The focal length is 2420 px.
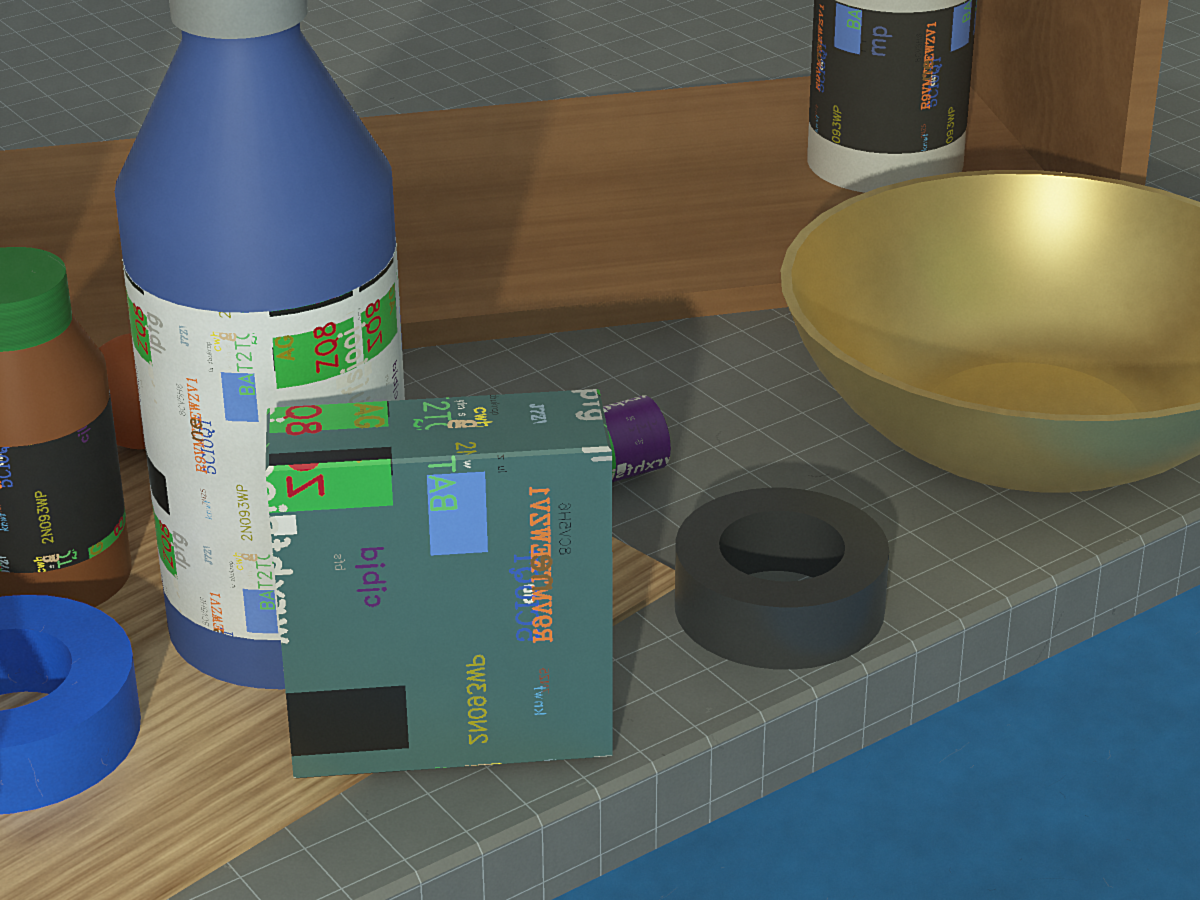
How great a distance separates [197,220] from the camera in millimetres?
527

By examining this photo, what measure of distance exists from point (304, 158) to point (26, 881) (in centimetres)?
17.1

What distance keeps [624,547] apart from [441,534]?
121 mm

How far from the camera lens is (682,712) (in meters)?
0.59

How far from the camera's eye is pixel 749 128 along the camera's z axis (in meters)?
0.85

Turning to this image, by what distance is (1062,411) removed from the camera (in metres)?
0.70

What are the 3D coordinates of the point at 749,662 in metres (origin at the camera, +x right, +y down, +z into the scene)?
(0.037, 0.053, 0.601)

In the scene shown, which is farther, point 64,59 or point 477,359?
point 64,59

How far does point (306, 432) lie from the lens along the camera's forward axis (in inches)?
20.80

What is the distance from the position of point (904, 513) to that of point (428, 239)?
204mm

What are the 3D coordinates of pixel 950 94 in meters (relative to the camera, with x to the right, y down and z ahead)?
(0.116, -0.117, 0.796)

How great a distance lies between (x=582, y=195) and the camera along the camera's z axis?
80.9 cm

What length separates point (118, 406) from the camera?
66.6 centimetres

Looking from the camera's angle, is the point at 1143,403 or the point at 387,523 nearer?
the point at 387,523

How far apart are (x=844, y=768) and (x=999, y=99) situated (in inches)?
45.63

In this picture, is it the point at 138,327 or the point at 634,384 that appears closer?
the point at 138,327

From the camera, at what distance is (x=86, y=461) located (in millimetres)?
600
